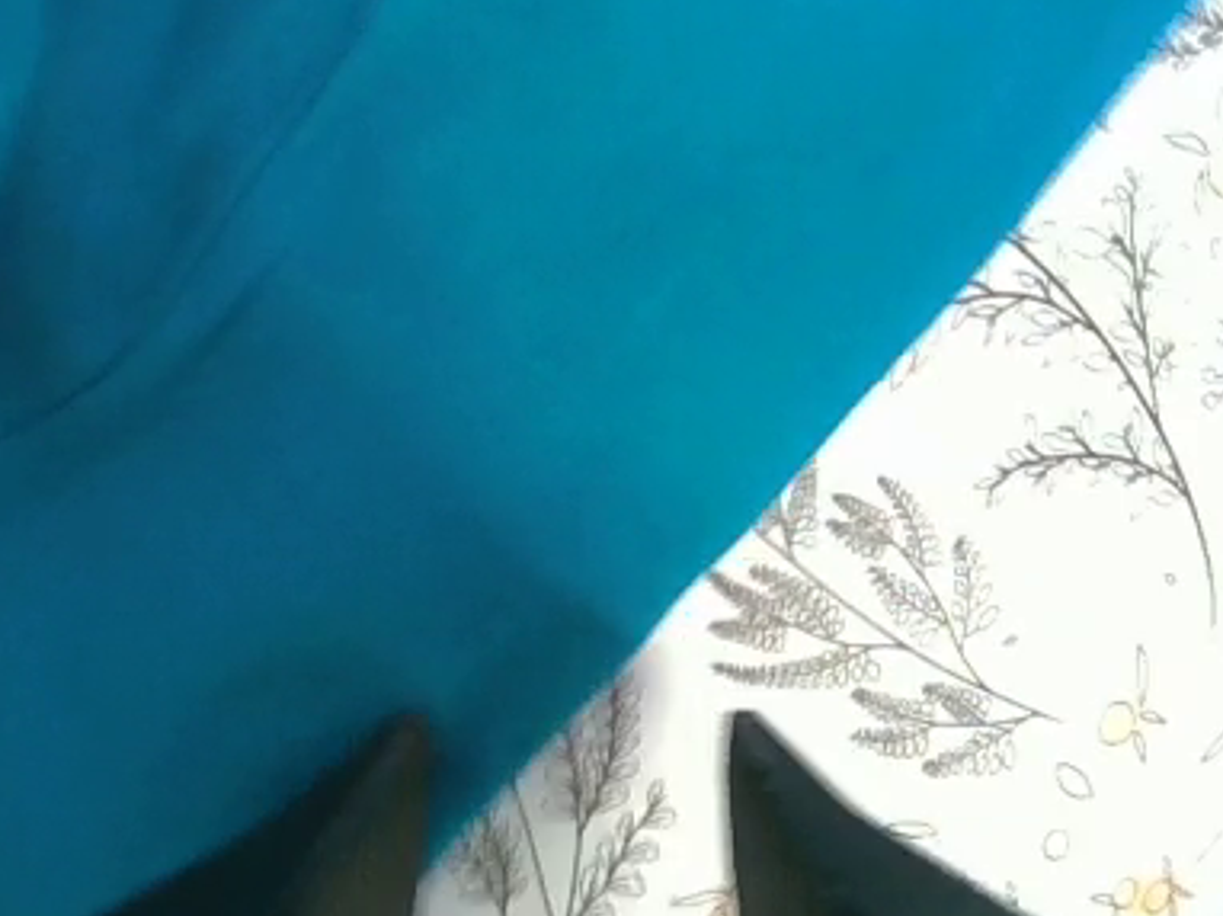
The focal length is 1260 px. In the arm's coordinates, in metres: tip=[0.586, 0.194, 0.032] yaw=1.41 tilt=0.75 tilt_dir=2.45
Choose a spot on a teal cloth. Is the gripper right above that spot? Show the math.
Teal cloth: at (209, 273)
Spot straight below the gripper: (542, 712)
Error right in the image ≈ -0.037 m
Error up in the image ≈ 0.054 m
Image right, in the arm's axes = (cos(yaw), sin(yaw)) = (cos(1.41), sin(1.41)) = (0.160, 0.987)
Image up, in the arm's axes = (-sin(yaw), cos(yaw)) = (-0.987, 0.160)
Move = error right × image right + error up × image up = -0.037 × (0.160, 0.987) + 0.054 × (-0.987, 0.160) = (-0.059, -0.028) m
Target = tip + move = (0.586, 0.194) + (-0.059, -0.028) = (0.527, 0.166) m
Length of the move = √((-0.059)² + (-0.028)²) = 0.065 m
Lined up (within 0.02 m)? 0.065 ≥ 0.02, so no
